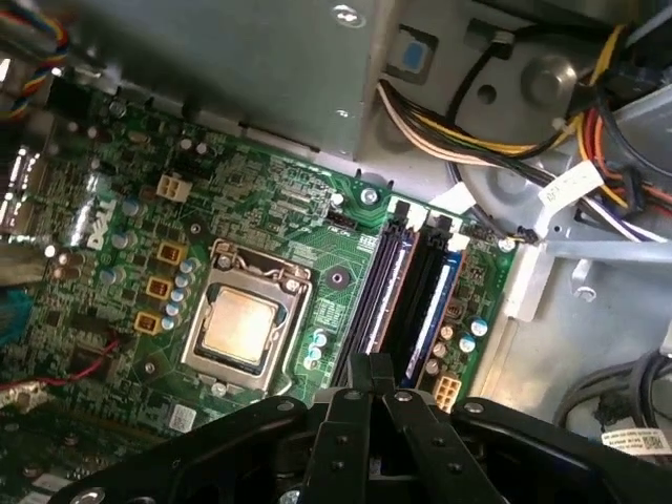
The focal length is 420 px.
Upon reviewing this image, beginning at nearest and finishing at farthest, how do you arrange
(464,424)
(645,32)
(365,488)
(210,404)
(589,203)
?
1. (365,488)
2. (464,424)
3. (645,32)
4. (589,203)
5. (210,404)

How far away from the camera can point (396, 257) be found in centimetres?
19.9

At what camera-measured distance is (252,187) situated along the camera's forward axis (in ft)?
0.68

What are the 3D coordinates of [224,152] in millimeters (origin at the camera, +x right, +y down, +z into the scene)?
(-56, -52, 206)

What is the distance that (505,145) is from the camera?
204 millimetres

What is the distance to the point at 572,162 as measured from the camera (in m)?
0.21

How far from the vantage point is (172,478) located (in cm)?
7.9

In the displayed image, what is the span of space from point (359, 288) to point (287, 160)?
73mm

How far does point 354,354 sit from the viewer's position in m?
0.16

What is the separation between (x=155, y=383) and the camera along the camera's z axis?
21.1 centimetres

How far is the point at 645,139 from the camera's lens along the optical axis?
164 millimetres

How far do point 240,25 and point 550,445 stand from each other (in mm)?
119

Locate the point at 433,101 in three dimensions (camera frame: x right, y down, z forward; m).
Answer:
(0.049, -0.080, 0.212)

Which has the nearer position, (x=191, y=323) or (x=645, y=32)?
(x=645, y=32)

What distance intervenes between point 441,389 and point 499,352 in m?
0.05

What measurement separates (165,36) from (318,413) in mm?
119

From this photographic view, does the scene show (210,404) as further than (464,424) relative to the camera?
Yes
